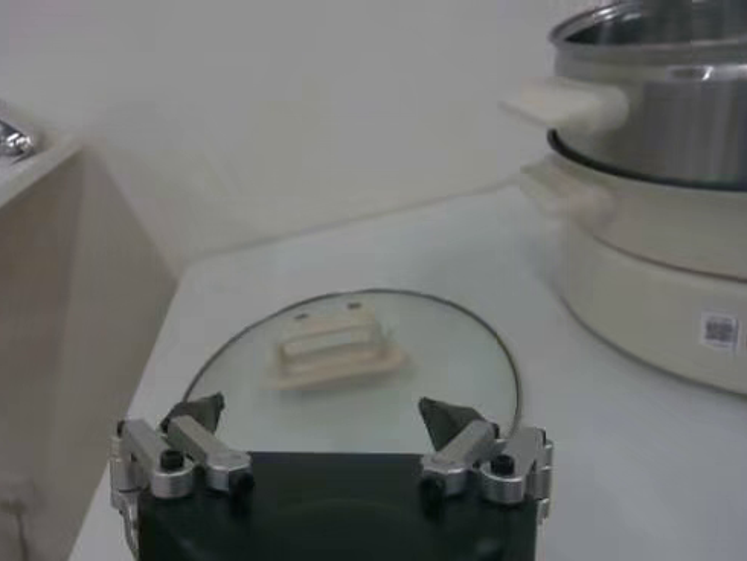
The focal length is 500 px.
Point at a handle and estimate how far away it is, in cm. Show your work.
Position in the image: (581, 107)
Endpoints: (509, 96), (627, 115)
Size in the image = √((627 - 509)² + (115 - 96)²) = 120 px
Actual size ≈ 7.6 cm
Distance = focal length · actual size / size in the image = 500 · 7.6 / 120 = 31.7 cm
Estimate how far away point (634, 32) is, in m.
0.400
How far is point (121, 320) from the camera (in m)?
0.773
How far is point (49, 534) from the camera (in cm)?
102.9
